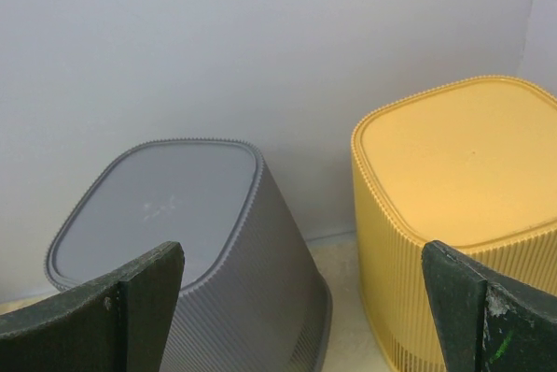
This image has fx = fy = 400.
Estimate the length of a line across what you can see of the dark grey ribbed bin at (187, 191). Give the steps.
Real size: about 37.1 cm
Edges: (105, 170), (319, 371)
Apparent size = sqrt((319 - 105)^2 + (371 - 170)^2) = 294 px
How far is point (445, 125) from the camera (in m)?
0.39
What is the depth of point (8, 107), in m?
0.50
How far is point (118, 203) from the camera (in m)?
0.41
